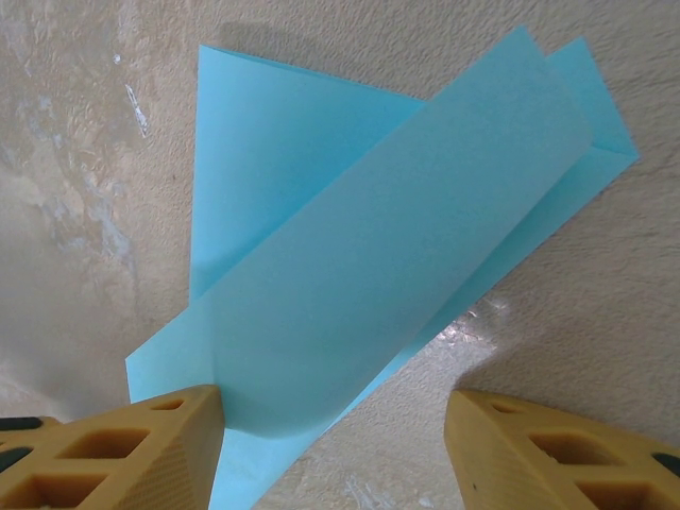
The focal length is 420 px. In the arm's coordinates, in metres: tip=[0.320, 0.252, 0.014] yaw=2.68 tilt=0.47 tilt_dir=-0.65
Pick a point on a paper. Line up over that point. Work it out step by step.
Paper: at (362, 211)
Going straight down, the gripper lands at: (340, 403)
Gap right in the picture ≈ 0.007 m
Gap up in the picture ≈ 0.047 m
Picture right, in the arm's axes = (cos(yaw), sin(yaw)) = (cos(2.68), sin(2.68)) = (-0.895, 0.445)
Picture up, in the arm's axes = (-sin(yaw), cos(yaw)) = (-0.445, -0.895)
Move = gap right * picture right + gap up * picture up = 0.007 * (-0.895, 0.445) + 0.047 * (-0.445, -0.895) = (-0.027, -0.039) m
Target = tip + move = (0.320, 0.252) + (-0.027, -0.039) = (0.293, 0.213) m
Length of the move = sqrt((-0.027)^2 + (-0.039)^2) = 0.047 m
Lined up to begin with (within 0.02 m)? 0.047 >= 0.02, so no
